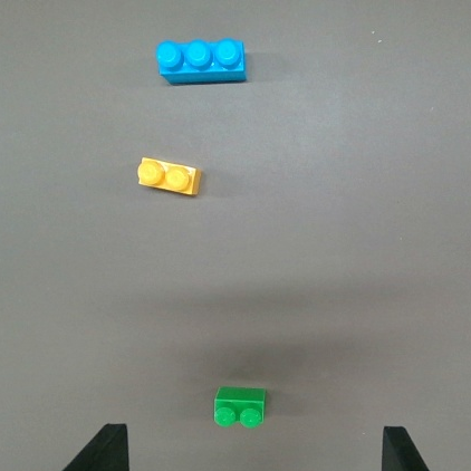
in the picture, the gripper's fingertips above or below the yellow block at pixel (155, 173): Below.
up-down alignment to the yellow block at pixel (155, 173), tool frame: Up by 14.4 centimetres.
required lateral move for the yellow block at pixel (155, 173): Left.
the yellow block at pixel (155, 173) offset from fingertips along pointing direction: 32.8 centimetres.
